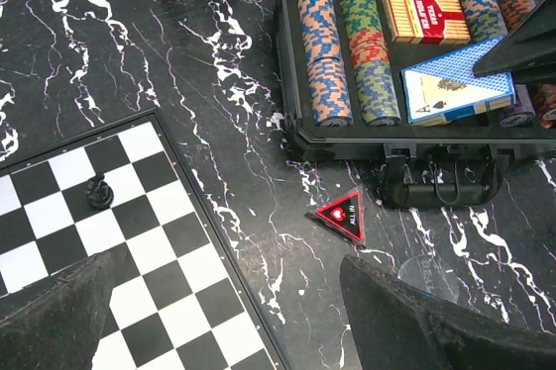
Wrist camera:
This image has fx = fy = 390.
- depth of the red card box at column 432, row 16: 17 in
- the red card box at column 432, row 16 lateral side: right
